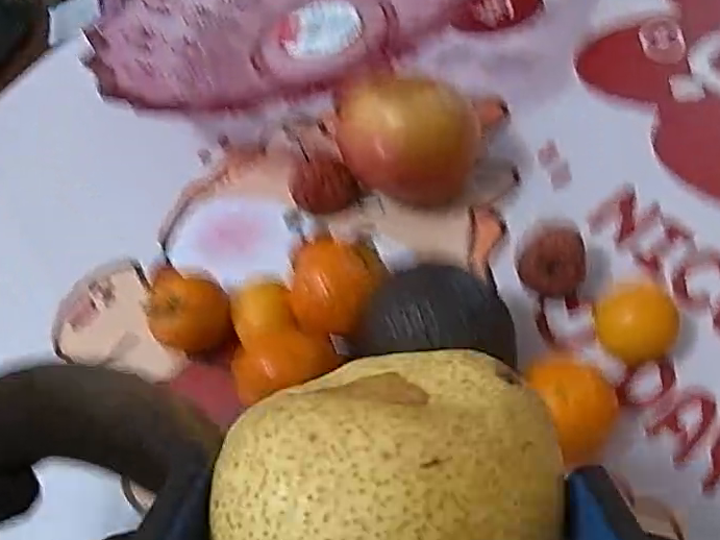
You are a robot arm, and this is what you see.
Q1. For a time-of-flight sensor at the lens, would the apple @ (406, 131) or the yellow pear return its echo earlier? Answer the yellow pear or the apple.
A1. the yellow pear

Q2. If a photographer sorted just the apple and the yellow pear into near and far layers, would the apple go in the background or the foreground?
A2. the background

